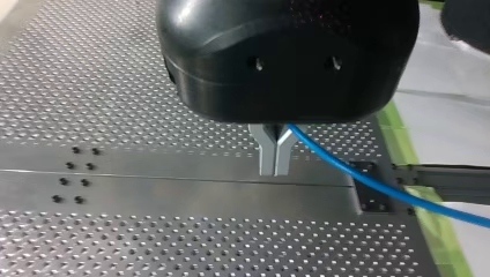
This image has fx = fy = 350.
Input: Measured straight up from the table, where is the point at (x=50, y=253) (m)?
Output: 0.000 m.
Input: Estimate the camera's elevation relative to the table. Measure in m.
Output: 0.451 m.
